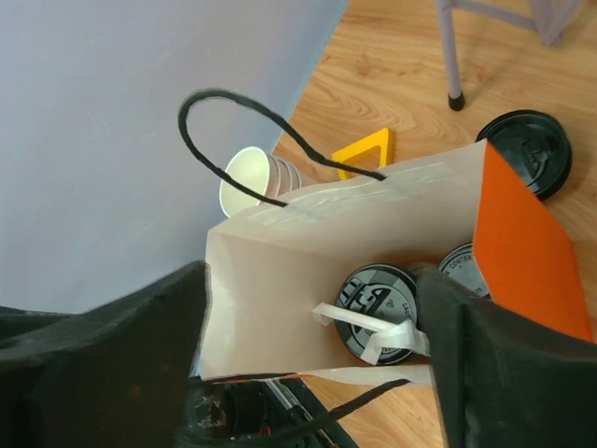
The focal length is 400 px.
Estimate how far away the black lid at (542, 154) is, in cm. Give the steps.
True size ≈ 8.8 cm
Endpoints: (501, 116), (566, 177)
Size in pixels = √((566 - 501)² + (177 - 116)²) = 89 px
Distance = focal length · true size / size in pixels = 400 · 8.8 / 89 = 39.6 cm
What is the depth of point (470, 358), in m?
0.09
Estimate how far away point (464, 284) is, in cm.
31.6
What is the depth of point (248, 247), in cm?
31.8
